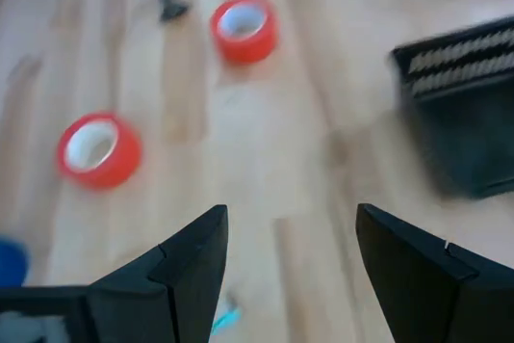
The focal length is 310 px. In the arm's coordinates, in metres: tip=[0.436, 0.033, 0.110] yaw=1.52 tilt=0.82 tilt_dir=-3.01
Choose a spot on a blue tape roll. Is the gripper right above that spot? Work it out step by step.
Blue tape roll: pixel (7, 266)
Going straight down, the gripper lands at: (318, 267)
Offset right in the image ≈ -0.223 m
Offset up in the image ≈ 0.002 m
Image right, in the arm's axes = (cos(yaw), sin(yaw)) = (cos(1.52), sin(1.52)) = (0.051, 0.999)
Image up, in the arm's axes = (-sin(yaw), cos(yaw)) = (-0.999, 0.051)
Move = offset right · image right + offset up · image up = -0.223 · (0.051, 0.999) + 0.002 · (-0.999, 0.051) = (-0.013, -0.223) m
New position = tip + move = (0.436, 0.033) + (-0.013, -0.223) = (0.423, -0.190) m
Length of the move = √((-0.013)² + (-0.223)²) = 0.223 m
Lined up (within 0.02 m)? 0.223 ≥ 0.02, so no
